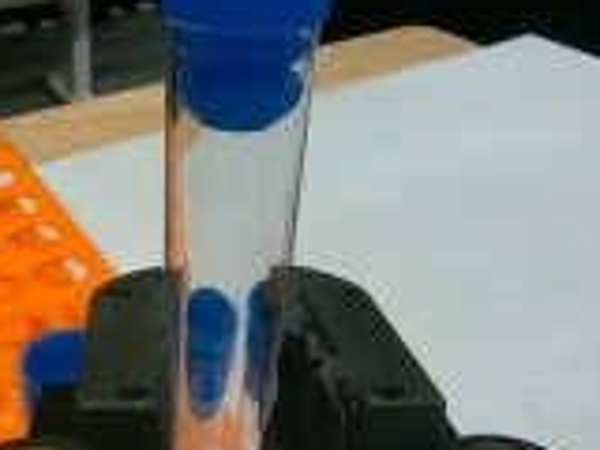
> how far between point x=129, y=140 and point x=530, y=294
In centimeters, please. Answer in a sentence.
The 3D distance between point x=129, y=140 and point x=530, y=294 comes to 24.1 cm.
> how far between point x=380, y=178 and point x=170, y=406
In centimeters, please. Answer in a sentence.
The 3D distance between point x=380, y=178 and point x=170, y=406 comes to 36.8 cm.
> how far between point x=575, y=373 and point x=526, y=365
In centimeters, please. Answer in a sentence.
The 3D distance between point x=575, y=373 and point x=526, y=365 comes to 1.8 cm.
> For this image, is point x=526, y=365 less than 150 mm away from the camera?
No
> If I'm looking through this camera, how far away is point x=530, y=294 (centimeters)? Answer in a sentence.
From the viewpoint of this photo, point x=530, y=294 is 36.7 cm away.
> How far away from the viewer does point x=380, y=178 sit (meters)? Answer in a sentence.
Point x=380, y=178 is at a depth of 0.440 m.
